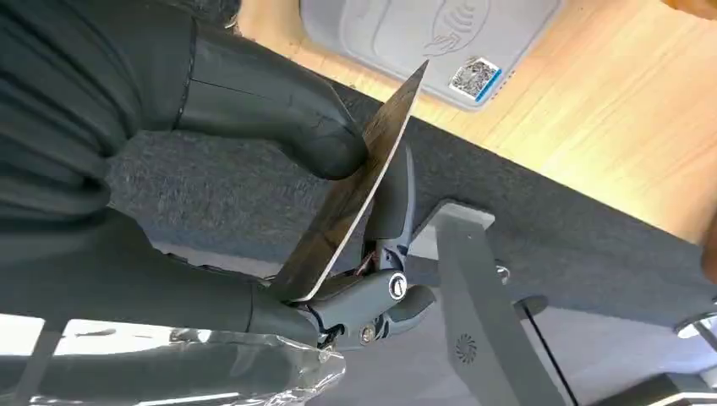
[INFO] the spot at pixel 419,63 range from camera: 196 millimetres
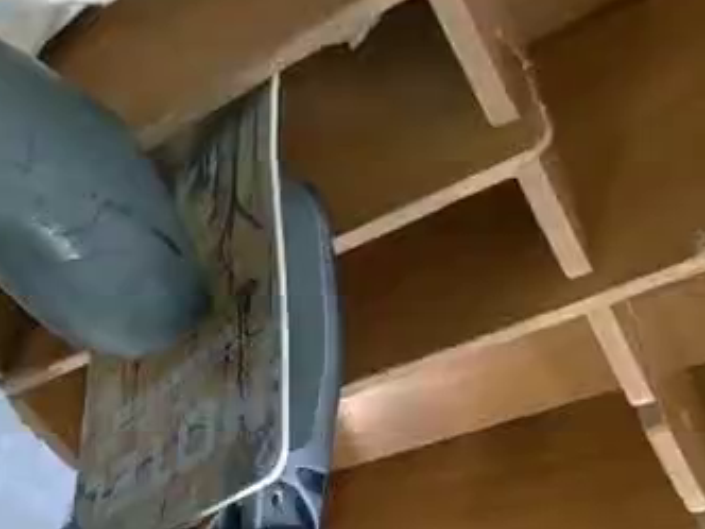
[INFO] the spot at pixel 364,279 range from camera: 175 millimetres
